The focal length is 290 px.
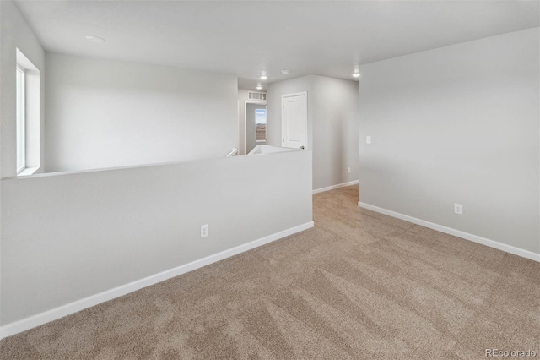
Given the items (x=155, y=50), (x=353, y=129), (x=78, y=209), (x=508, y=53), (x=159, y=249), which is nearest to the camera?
(x=78, y=209)

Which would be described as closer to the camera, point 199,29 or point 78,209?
point 78,209

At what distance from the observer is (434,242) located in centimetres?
351

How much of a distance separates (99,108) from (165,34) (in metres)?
1.92

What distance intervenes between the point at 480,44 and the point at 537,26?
501 mm

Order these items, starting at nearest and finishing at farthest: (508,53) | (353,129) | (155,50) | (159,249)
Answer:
1. (159,249)
2. (508,53)
3. (155,50)
4. (353,129)

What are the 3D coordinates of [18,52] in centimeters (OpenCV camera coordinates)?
(-232, -117, 264)

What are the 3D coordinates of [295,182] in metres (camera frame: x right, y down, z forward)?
(0.34, 0.04, 3.79)

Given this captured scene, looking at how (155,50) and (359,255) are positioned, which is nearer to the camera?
(359,255)

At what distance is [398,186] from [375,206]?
56cm

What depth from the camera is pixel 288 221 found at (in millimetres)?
3748

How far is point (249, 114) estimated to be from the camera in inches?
338

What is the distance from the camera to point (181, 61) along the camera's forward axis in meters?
4.40

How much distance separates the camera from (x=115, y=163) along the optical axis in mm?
4496

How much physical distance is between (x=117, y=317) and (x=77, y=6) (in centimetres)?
257

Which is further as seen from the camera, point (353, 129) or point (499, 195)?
point (353, 129)

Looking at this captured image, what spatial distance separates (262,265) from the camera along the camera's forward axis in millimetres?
2934

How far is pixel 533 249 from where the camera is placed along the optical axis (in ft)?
10.1

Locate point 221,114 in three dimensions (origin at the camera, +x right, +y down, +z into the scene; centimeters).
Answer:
(-95, -129, 562)

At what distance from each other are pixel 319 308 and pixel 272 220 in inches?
57.8

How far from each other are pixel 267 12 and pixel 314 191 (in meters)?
4.02

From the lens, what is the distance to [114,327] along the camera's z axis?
2033mm

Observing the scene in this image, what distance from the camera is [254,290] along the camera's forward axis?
2494mm
